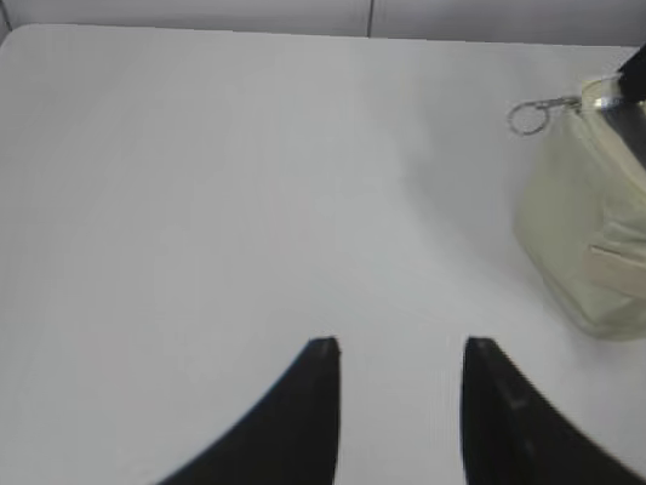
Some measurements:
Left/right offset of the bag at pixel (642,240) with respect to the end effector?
Right by 15.1 cm.
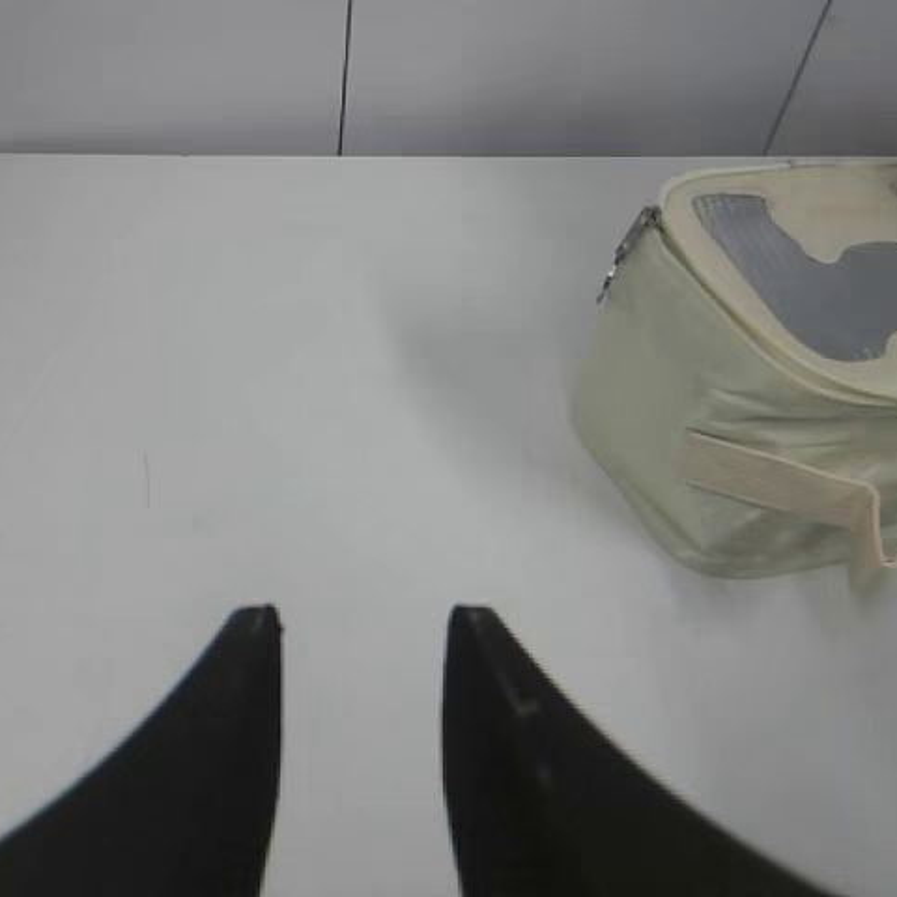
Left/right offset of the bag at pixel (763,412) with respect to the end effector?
Right by 16.3 cm.
